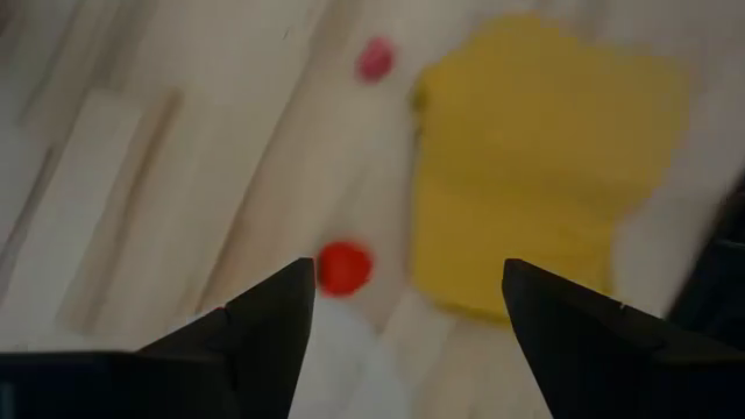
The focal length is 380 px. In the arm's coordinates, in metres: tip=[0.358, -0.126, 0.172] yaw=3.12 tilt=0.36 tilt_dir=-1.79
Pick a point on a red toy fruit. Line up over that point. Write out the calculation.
Red toy fruit: pixel (345, 261)
Going straight down, the gripper lands at: (372, 238)
Error right in the image ~ -0.021 m
Error up in the image ~ -0.014 m
Image right, in the arm's axes = (cos(yaw), sin(yaw)) = (cos(3.12), sin(3.12)) = (-1.000, 0.022)
Image up, in the arm's axes = (-sin(yaw), cos(yaw)) = (-0.022, -1.000)
Move = error right * image right + error up * image up = -0.021 * (-1.000, 0.022) + (-0.014) * (-0.022, -1.000) = (0.021, 0.014) m
Target = tip + move = (0.358, -0.126) + (0.021, 0.014) = (0.379, -0.112) m
Distance to move = sqrt(0.021**2 + 0.014**2) = 0.025 m
Lined up to begin with (within 0.02 m)? 0.025 >= 0.02, so no
